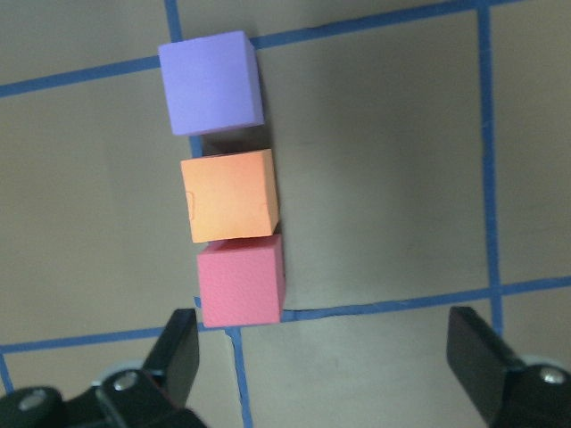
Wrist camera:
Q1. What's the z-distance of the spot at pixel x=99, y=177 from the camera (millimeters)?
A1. 365 millimeters.

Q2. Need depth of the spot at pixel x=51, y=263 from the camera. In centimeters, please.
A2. 37.7 centimeters.

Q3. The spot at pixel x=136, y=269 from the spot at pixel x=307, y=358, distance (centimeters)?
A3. 17.5 centimeters.

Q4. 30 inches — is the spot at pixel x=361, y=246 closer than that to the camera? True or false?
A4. True.

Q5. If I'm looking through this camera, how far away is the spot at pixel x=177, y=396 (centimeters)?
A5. 11.4 centimeters.

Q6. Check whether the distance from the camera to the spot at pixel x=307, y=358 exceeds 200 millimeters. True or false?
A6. True.

